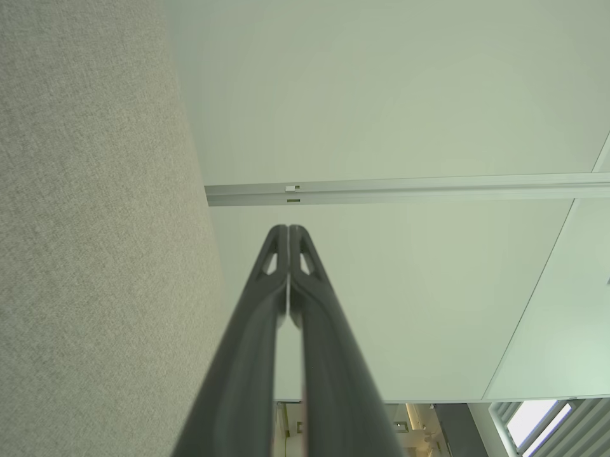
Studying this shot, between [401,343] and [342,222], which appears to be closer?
[342,222]

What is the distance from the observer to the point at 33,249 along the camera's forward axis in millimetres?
153

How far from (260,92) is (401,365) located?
3.509 feet

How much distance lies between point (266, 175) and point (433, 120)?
402 mm

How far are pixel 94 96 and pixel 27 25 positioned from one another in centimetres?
5.7

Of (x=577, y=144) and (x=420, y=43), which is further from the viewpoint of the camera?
(x=577, y=144)

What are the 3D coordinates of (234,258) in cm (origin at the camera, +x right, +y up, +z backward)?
(-21.2, -9.1, -92.3)

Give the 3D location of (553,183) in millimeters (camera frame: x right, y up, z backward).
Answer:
(595, 110, -772)

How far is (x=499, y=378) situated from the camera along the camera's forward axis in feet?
4.00

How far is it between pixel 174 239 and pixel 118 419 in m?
0.17

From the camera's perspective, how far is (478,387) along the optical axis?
4.145 ft

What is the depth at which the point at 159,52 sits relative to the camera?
300 mm

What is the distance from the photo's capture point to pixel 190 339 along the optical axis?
0.36 metres

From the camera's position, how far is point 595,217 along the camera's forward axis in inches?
32.89

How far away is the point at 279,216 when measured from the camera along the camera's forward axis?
0.84 metres

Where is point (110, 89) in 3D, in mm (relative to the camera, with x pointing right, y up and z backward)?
(-147, 105, -215)

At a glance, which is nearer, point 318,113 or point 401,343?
point 318,113

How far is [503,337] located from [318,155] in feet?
3.00

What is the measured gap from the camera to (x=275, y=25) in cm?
59.4

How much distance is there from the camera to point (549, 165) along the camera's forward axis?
75.1 cm

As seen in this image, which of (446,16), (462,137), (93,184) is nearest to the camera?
(93,184)

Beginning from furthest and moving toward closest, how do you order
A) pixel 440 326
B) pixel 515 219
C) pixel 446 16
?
pixel 440 326 → pixel 515 219 → pixel 446 16

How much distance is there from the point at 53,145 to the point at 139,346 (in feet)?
0.57
